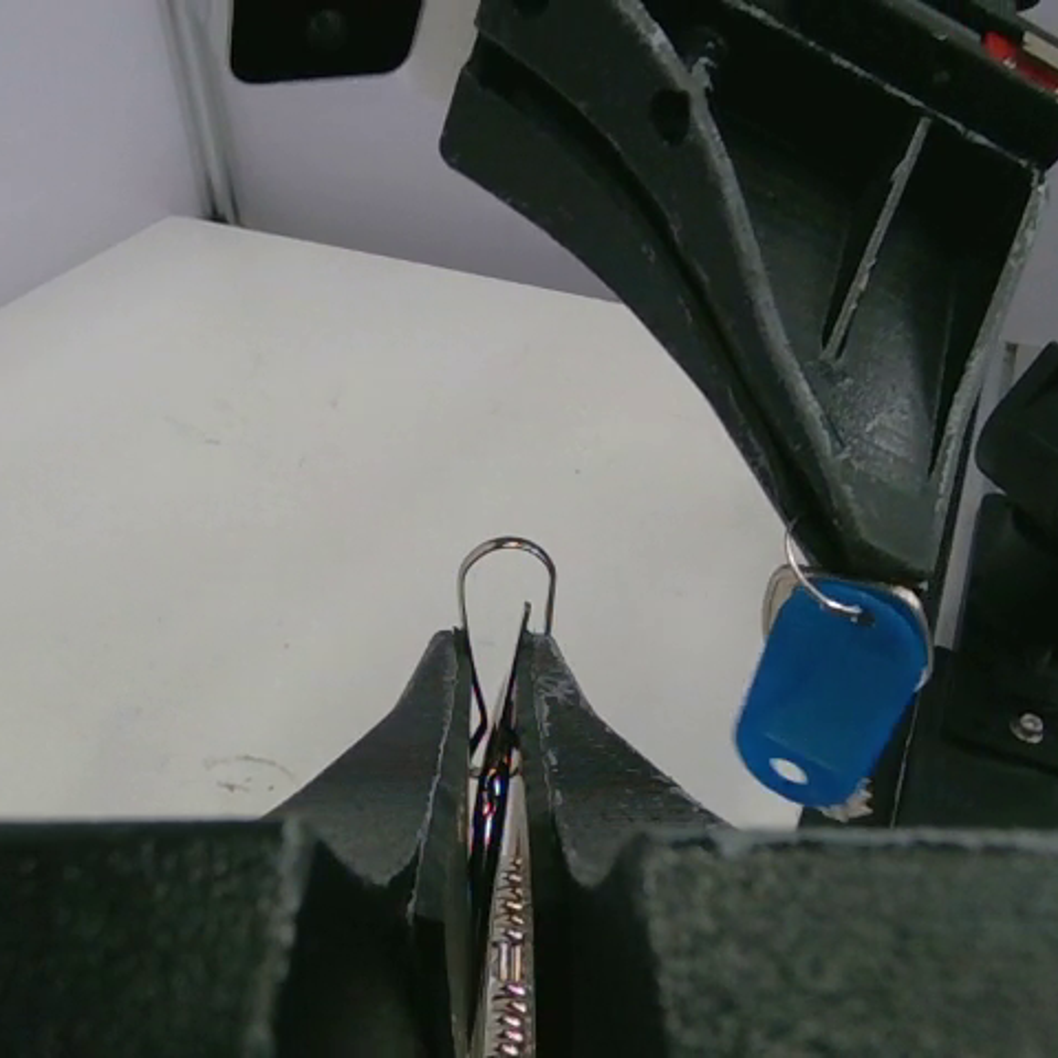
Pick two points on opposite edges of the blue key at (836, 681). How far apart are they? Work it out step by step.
Actual size ≈ 3.3 cm
Endpoints: (804, 808), (861, 583)
Apparent size = √((861 - 804)² + (808 - 583)²) = 232 px
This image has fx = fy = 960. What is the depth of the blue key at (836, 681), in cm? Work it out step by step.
Depth = focal length × actual size / apparent size = 960 × 3.3 / 232 = 13.7 cm
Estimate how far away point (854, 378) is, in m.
0.144
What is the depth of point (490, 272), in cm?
85.4
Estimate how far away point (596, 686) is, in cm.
46.5
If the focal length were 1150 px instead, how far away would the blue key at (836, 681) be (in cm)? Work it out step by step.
Depth = focal length × actual size / apparent size = 1150 × 3.3 / 232 = 16.4 cm
